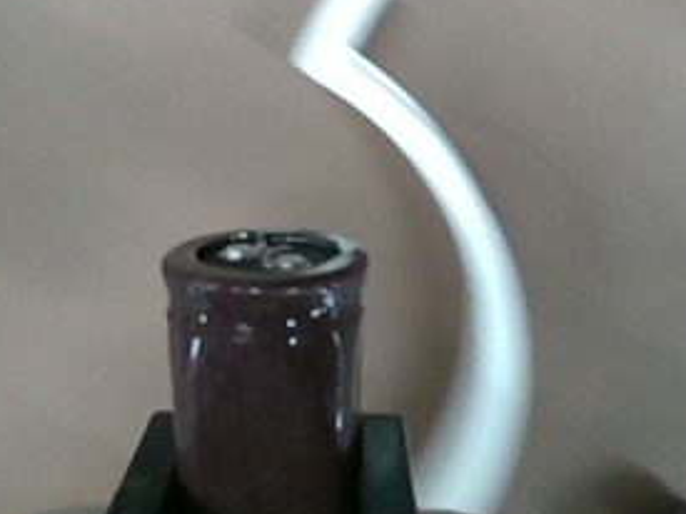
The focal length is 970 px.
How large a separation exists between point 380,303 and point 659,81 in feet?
0.288

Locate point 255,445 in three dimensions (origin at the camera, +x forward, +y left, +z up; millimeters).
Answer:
(135, 12, -25)

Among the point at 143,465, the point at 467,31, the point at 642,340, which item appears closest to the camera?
the point at 143,465

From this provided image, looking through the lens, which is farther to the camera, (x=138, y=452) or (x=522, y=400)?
(x=522, y=400)

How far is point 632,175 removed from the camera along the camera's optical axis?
239mm

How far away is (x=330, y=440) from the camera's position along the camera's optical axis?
0.138 m

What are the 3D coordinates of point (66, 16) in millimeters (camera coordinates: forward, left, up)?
(227, 67, 58)

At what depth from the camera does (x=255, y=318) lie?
0.130 meters

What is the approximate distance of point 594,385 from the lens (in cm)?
25.4

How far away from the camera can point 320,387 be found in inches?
5.33

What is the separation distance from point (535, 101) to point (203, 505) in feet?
0.443

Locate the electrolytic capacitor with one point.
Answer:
(265, 487)

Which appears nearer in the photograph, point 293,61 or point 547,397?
point 293,61

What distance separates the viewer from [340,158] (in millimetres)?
237

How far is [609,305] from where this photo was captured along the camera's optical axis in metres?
0.248

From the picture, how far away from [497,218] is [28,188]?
0.383ft

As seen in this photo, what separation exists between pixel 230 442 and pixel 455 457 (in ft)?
0.400

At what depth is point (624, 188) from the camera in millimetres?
239
